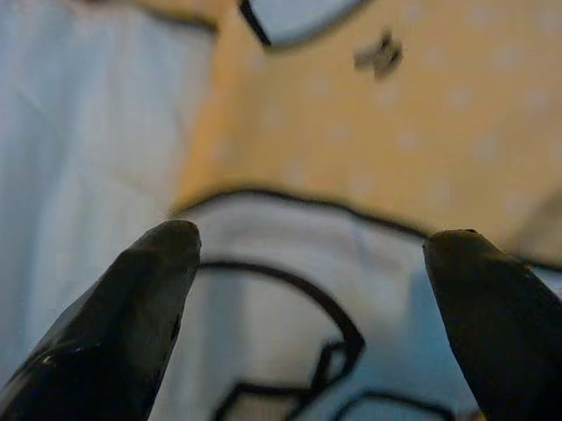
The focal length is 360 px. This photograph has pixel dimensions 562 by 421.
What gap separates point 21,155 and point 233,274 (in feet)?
0.389

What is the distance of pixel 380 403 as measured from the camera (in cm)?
14.2

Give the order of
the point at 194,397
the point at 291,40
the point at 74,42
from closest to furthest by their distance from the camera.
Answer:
the point at 194,397, the point at 291,40, the point at 74,42

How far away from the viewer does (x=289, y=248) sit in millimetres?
137

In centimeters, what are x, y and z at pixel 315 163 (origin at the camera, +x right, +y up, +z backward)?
(1.3, 2.0, -14.8)

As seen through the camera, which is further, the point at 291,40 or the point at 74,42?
the point at 74,42

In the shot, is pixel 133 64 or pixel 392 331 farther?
pixel 133 64

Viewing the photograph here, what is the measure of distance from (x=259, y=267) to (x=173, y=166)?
0.223 feet

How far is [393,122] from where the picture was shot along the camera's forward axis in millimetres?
151

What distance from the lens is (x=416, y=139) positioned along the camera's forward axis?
0.148 meters

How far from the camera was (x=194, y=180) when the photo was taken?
15.0cm

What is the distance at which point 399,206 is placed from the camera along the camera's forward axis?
141 millimetres

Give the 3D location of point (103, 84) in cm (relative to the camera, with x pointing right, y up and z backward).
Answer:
(-9.6, 6.8, -19.1)

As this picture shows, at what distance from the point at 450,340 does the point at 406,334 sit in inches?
2.01

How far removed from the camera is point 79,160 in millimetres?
169

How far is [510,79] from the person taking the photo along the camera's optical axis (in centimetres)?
15.0

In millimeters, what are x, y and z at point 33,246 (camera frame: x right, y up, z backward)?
(-103, -14, -148)

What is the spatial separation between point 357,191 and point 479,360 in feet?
0.260

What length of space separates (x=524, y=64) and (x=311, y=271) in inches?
4.92

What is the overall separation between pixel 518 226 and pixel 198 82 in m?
0.165

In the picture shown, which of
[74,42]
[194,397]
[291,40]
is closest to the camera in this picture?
[194,397]

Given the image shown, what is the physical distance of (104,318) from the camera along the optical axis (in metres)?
0.061
